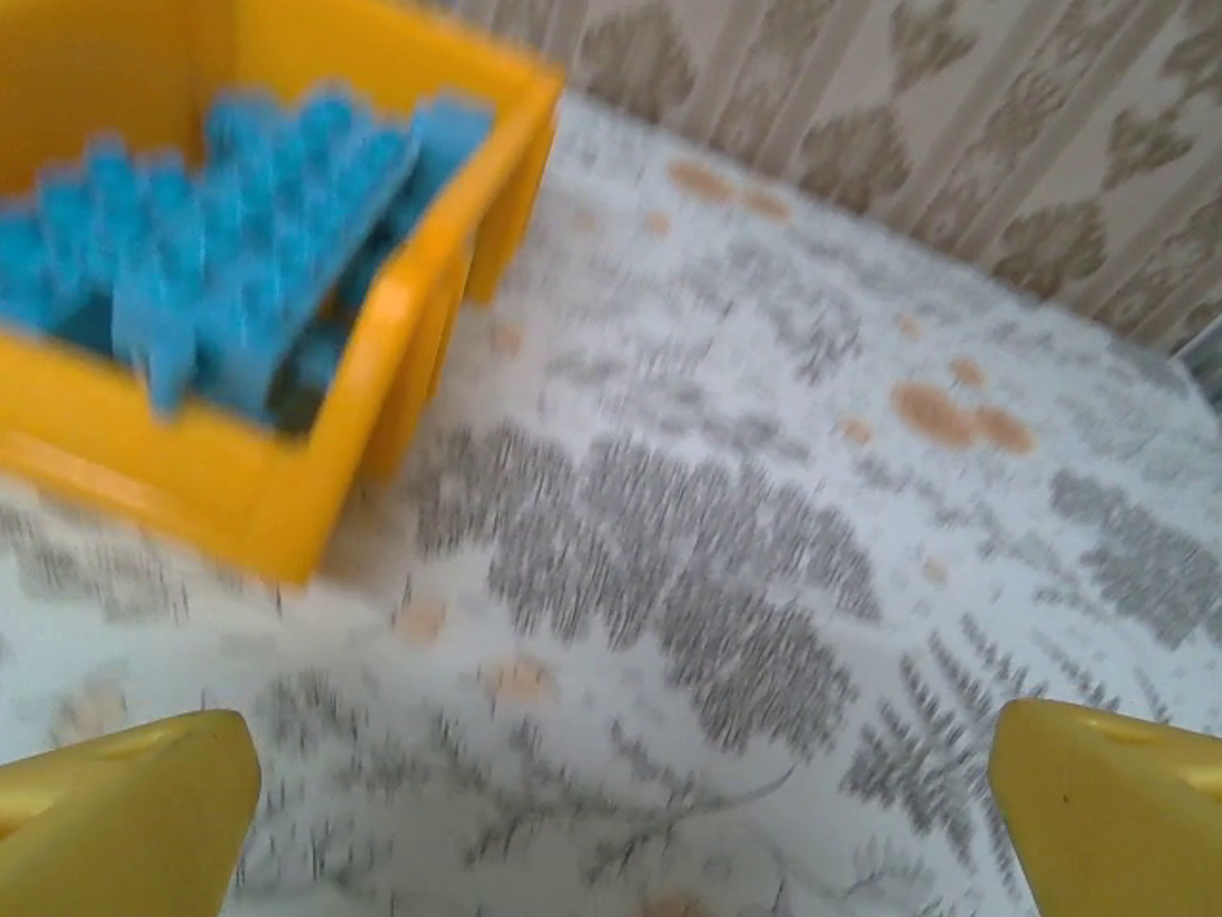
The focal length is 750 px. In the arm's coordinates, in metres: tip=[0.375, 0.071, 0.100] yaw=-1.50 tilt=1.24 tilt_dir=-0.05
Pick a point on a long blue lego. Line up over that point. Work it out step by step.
Long blue lego: pixel (214, 306)
Where the gripper would land: (489, 914)
Error right in the picture ≈ -0.078 m
Error up in the picture ≈ 0.084 m
Picture right, in the arm's axes = (cos(yaw), sin(yaw)) = (cos(-1.50), sin(-1.50)) = (0.071, -0.997)
Picture up, in the arm's axes = (-sin(yaw), cos(yaw)) = (0.997, 0.071)
Move = error right * picture right + error up * picture up = -0.078 * (0.071, -0.997) + 0.084 * (0.997, 0.071) = (0.078, 0.084) m
Target = tip + move = (0.375, 0.071) + (0.078, 0.084) = (0.453, 0.155) m
Length of the move = sqrt(0.078^2 + 0.084^2) = 0.115 m
Lined up before moving (within 0.02 m)? 0.115 >= 0.02, so no
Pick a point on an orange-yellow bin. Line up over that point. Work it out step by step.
Orange-yellow bin: pixel (138, 67)
Where the gripper would land: (489, 914)
Error right in the picture ≈ -0.134 m
Error up in the picture ≈ 0.185 m
Picture right, in the arm's axes = (cos(yaw), sin(yaw)) = (cos(-1.50), sin(-1.50)) = (0.071, -0.997)
Picture up, in the arm's axes = (-sin(yaw), cos(yaw)) = (0.997, 0.071)
Move = error right * picture right + error up * picture up = -0.134 * (0.071, -0.997) + 0.185 * (0.997, 0.071) = (0.175, 0.147) m
Target = tip + move = (0.375, 0.071) + (0.175, 0.147) = (0.550, 0.218) m
Length of the move = sqrt(0.175^2 + 0.147^2) = 0.229 m
Lined up before moving (within 0.02 m)? 0.229 >= 0.02, so no
